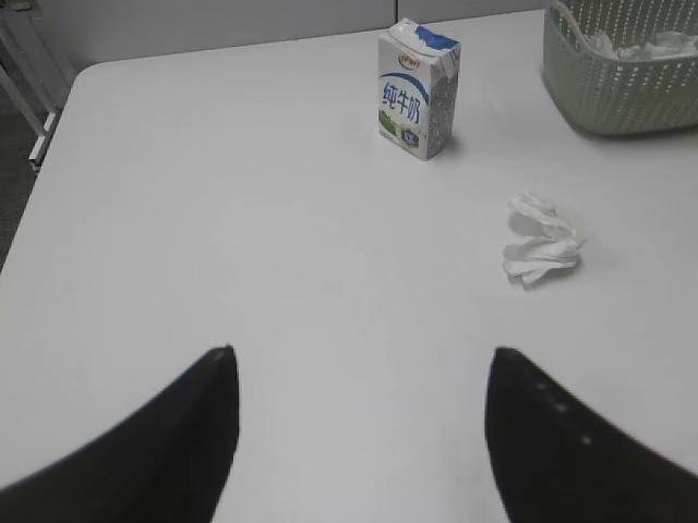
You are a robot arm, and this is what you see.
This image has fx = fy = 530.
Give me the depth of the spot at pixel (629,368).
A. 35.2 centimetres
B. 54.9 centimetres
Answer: A
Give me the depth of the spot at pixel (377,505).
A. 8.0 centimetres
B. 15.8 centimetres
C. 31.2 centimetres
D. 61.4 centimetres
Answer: C
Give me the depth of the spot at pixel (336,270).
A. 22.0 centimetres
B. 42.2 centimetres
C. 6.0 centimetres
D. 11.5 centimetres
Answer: B
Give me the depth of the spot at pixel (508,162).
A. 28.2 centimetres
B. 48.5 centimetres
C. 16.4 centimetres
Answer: B
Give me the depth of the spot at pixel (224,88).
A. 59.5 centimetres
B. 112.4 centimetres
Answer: A
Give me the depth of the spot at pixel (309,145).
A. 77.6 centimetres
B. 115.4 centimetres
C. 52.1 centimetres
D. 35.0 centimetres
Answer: C
